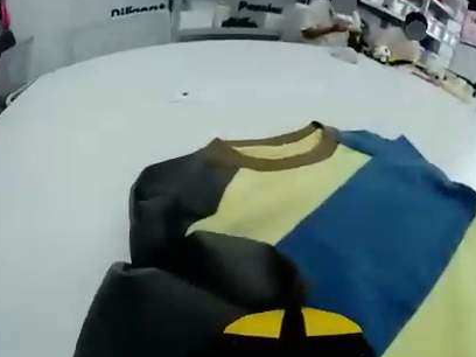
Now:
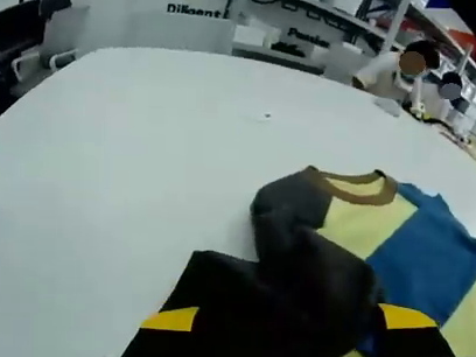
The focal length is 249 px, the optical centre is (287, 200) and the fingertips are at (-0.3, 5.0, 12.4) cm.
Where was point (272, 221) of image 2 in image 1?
[144, 212]
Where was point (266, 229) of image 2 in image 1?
[141, 222]
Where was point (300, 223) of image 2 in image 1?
[180, 214]
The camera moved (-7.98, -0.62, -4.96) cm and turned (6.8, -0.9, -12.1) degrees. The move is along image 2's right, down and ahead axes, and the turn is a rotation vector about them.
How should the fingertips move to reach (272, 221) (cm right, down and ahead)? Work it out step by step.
In image 1: (144, 212)
Lens distortion: too large to triangulate
Depth by eye: about 17.4 cm
Right of the camera = (x - centre x) * depth / focal length = (272 - 287) * 17.4 / 249 = -1.0 cm
Down from the camera = (y - centre y) * depth / focal length = (221 - 200) * 17.4 / 249 = 1.5 cm
From the fingertips = (right, down, depth) - fingertips = (-1.0, 1.5, 17.4) - (-0.3, 5.0, 12.4) = (-0.7, -3.5, 5.0) cm
Would closing now pinch that exact spot? no
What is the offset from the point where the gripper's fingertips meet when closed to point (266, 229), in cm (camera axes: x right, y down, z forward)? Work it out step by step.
In image 1: (141, 222)
Lens distortion: too large to triangulate
Depth by eye: about 17.0 cm
Right of the camera = (x - centre x) * depth / focal length = (266 - 287) * 17.0 / 249 = -1.4 cm
Down from the camera = (y - centre y) * depth / focal length = (229 - 200) * 17.0 / 249 = 2.0 cm
From the fingertips = (right, down, depth) - fingertips = (-1.4, 2.0, 17.0) - (-0.3, 5.0, 12.4) = (-1.1, -3.0, 4.6) cm
Would closing now pinch that exact spot? no
